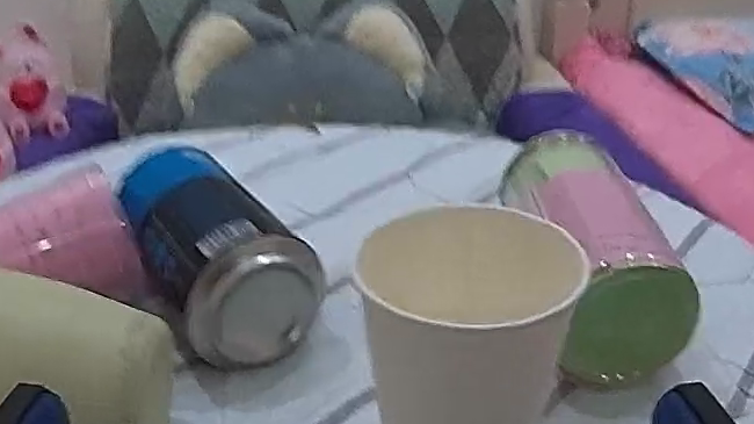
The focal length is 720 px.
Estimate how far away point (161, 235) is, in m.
0.306
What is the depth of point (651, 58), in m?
1.212
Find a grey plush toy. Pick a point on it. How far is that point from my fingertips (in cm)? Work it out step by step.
Where the fingertips would meet: pixel (354, 371), depth ≈ 13.1 cm
Grey plush toy: pixel (245, 67), depth ≈ 99.5 cm
Ahead = object depth - fingertip depth = 99.5 - 13.1 = 86.4 cm
Right of the fingertips ≈ -15.6 cm
Down from the fingertips ≈ -19.9 cm
Distance = sqrt(ahead^2 + right^2 + down^2) = sqrt(86.4^2 + (-15.6)^2 + (-19.9)^2) = 90.0 cm
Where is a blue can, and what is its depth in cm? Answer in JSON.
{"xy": [226, 261], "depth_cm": 27.7}
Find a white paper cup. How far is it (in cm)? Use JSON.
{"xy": [471, 293], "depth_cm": 25.6}
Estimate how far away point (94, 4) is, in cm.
109.6
